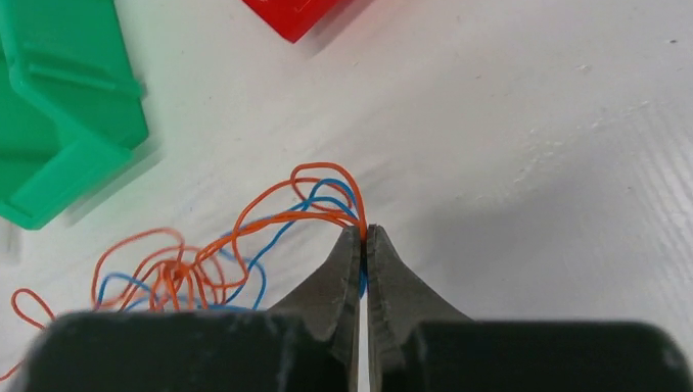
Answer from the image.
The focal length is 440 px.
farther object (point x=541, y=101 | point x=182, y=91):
point x=182, y=91
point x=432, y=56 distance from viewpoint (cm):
20.9
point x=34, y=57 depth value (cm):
25.3
